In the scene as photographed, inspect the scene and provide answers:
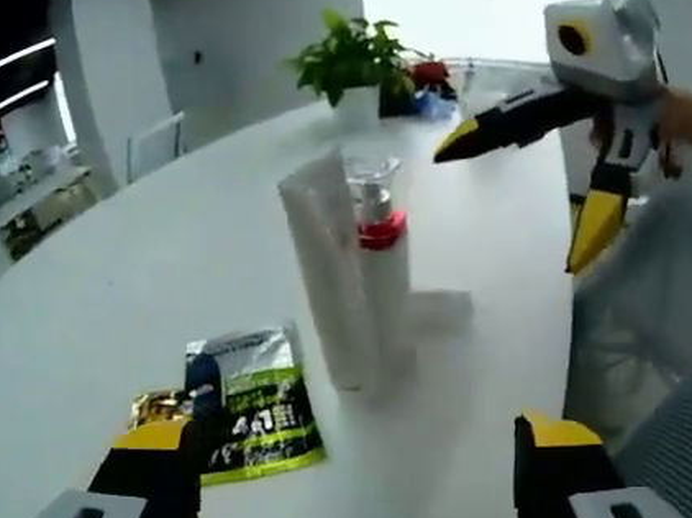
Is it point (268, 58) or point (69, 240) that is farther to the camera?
point (268, 58)

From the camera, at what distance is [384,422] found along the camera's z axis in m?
0.239

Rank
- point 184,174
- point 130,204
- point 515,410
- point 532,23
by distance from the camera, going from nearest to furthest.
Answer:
point 515,410
point 130,204
point 184,174
point 532,23

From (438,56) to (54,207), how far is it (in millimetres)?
4388

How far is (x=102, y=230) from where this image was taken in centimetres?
67.0

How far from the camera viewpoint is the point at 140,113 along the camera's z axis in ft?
7.322

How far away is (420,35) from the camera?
6.172ft

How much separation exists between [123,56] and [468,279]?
285.9cm

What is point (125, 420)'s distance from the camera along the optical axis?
0.254 m

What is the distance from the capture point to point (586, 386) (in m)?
0.227

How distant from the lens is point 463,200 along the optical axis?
0.520m

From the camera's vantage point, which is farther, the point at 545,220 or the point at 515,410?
the point at 545,220

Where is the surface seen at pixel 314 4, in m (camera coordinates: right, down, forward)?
(-0.229, -1.845, 2.008)

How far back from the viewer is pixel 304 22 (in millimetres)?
2118

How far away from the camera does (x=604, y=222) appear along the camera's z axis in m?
0.143

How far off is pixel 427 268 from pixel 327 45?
849 mm

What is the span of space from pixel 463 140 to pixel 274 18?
8.779 ft

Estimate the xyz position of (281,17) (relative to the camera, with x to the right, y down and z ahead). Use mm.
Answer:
(-488, -1844, 2143)

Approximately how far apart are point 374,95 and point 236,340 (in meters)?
0.880

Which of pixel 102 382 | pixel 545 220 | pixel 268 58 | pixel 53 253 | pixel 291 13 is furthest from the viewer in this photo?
pixel 268 58

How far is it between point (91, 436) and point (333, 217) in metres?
0.315

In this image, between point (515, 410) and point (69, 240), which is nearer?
point (515, 410)

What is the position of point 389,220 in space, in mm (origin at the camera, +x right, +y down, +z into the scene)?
(27, -24, 218)
